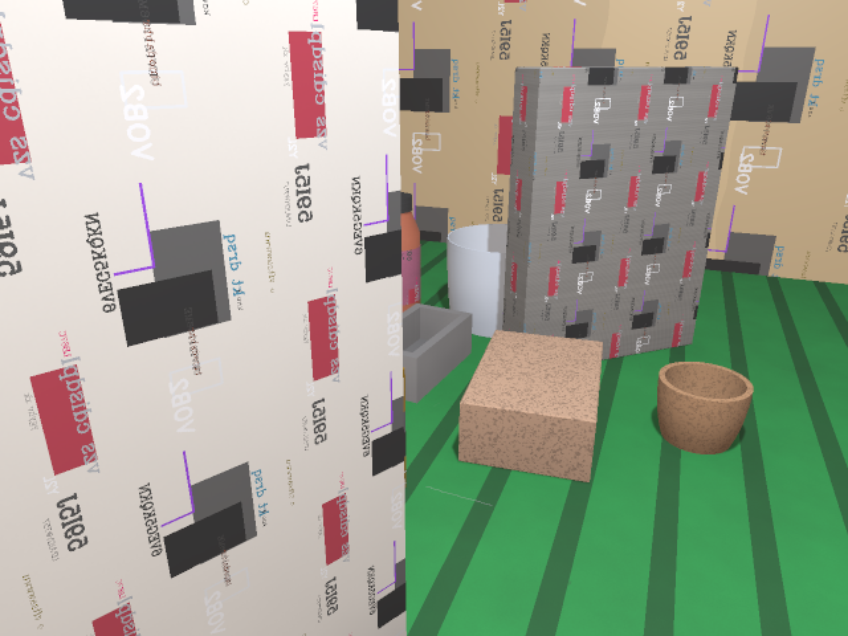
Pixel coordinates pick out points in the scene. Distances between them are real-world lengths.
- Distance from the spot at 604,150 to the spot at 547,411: 197 mm
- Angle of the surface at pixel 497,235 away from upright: 0 degrees
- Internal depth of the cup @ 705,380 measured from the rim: 35 mm
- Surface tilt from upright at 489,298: 3 degrees
